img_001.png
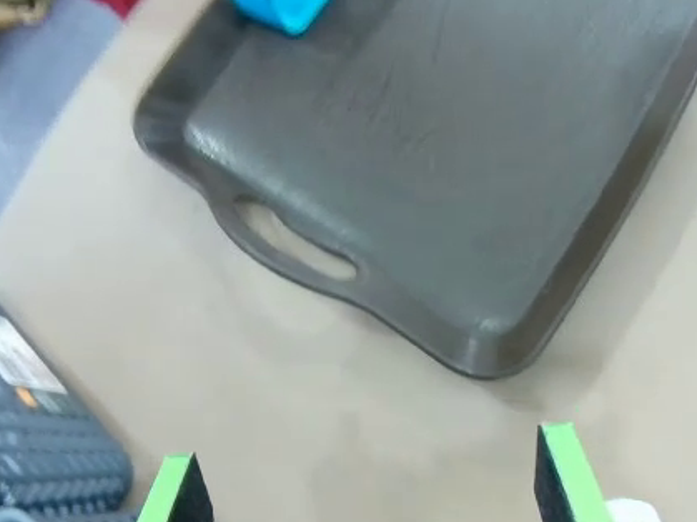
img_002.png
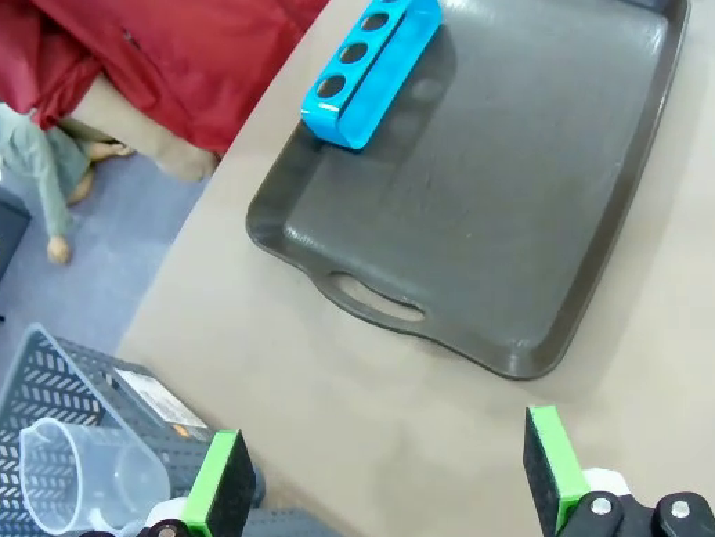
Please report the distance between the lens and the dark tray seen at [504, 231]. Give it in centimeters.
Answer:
36.8
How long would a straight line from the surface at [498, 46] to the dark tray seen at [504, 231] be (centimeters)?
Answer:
18.6
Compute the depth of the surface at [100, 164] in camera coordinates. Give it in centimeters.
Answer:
218.3
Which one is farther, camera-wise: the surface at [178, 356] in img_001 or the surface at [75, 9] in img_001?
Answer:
surface at [75, 9] in img_001
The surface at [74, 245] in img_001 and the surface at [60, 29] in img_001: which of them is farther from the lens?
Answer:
surface at [60, 29] in img_001
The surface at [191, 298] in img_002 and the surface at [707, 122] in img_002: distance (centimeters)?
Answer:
49.4
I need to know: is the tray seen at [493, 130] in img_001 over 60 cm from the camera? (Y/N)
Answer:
N
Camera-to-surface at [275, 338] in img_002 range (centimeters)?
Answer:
42.0
